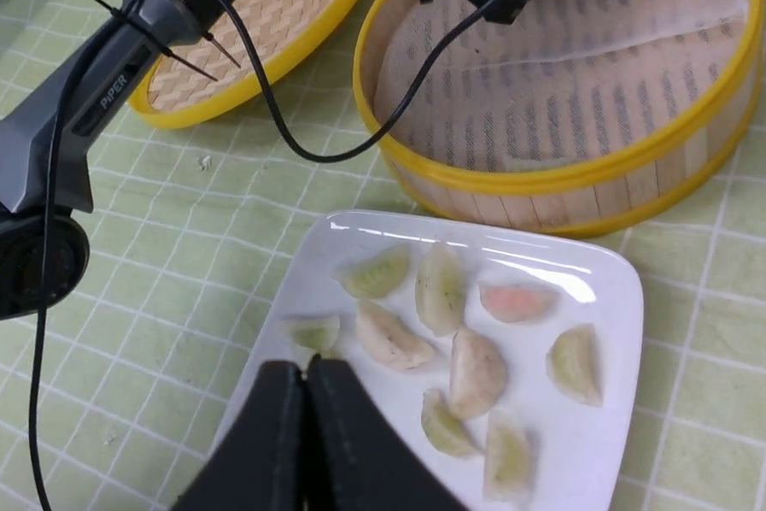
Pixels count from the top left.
If you numbered the pale green dumpling at column 373, row 277 and the whitish dumpling at column 570, row 360 from left to right, which would get number 1: the whitish dumpling at column 570, row 360 or the pale green dumpling at column 373, row 277? the pale green dumpling
In a photo editor, should I drag the pale green dumpling at column 373, row 277 left or right to bring it horizontally closer to the whitish dumpling at column 570, row 360? right
